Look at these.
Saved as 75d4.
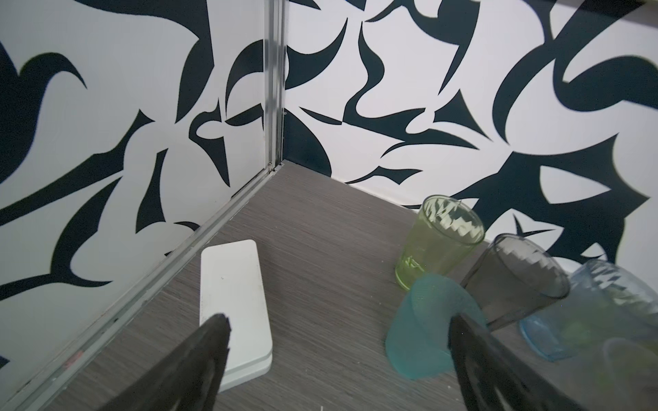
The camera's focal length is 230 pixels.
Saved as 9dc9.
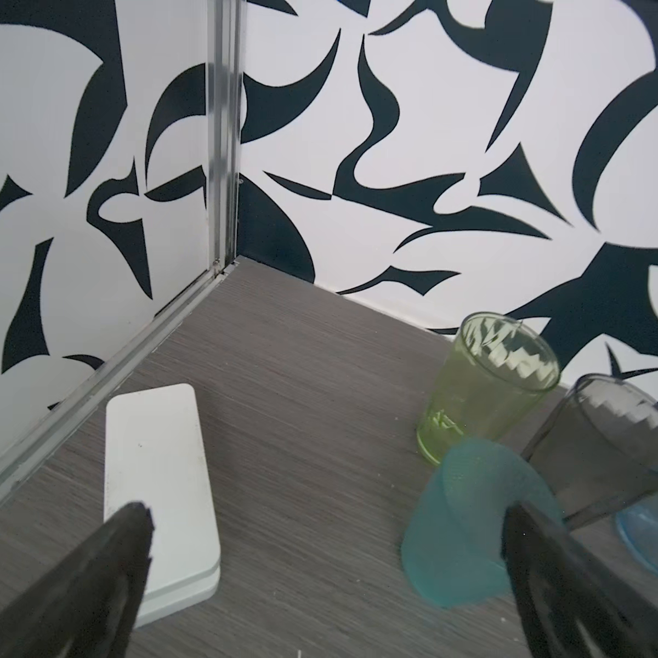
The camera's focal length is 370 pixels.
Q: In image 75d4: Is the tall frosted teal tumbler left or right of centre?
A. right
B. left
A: A
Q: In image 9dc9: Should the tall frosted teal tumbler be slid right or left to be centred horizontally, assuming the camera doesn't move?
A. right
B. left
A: B
